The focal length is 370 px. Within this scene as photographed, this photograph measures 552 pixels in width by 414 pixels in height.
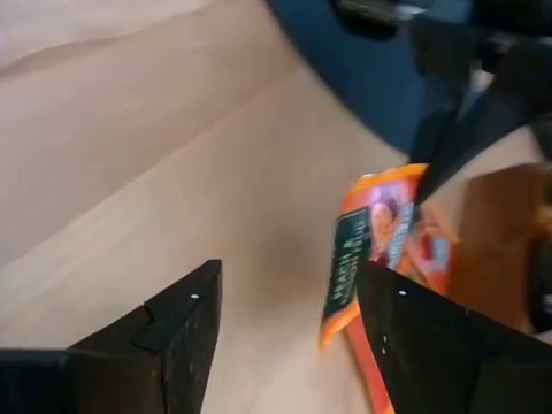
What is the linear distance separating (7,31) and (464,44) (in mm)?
168

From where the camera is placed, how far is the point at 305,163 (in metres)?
0.20

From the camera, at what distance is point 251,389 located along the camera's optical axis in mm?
142

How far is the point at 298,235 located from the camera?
0.597ft

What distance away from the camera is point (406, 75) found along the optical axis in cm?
31.9

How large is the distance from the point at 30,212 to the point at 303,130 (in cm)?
14.0

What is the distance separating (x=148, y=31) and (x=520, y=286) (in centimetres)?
25.5

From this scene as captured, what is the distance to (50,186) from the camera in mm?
108

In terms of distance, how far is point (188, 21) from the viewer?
165mm

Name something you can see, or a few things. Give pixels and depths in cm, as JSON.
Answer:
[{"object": "orange tea packet", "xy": [375, 246], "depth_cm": 14.0}]

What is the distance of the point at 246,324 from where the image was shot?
14.8 centimetres

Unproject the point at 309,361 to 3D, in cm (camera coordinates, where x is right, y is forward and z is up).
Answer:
(1.5, 16.8, -6.9)

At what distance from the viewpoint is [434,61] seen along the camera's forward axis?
0.551ft

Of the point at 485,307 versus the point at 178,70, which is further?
the point at 485,307

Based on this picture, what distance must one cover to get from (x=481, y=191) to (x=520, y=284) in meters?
0.11

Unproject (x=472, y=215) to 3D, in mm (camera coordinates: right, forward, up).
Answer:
(160, 319, -7)

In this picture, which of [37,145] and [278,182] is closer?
[37,145]

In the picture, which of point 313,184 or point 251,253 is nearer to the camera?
point 251,253
